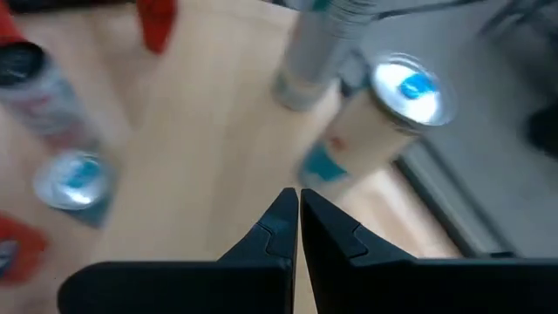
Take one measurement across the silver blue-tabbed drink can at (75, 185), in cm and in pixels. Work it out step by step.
Physical size ≈ 5.1 cm
Opposite edges: (63, 211), (91, 153)
Size in the image = √((91 − 63)² + (211 − 153)²) = 64 px
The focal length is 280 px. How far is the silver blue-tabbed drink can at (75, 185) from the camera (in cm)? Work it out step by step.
Distance from the camera = focal length × physical size ÷ size in the image = 280 × 5.1 ÷ 64 = 22.3 cm
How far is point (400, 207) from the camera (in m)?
0.455
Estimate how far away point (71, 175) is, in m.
0.233
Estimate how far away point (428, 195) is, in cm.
46.4
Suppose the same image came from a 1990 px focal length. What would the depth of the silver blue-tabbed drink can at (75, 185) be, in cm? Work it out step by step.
Distance from the camera = focal length × physical size ÷ size in the image = 1990 × 5.1 ÷ 64 = 158.6 cm
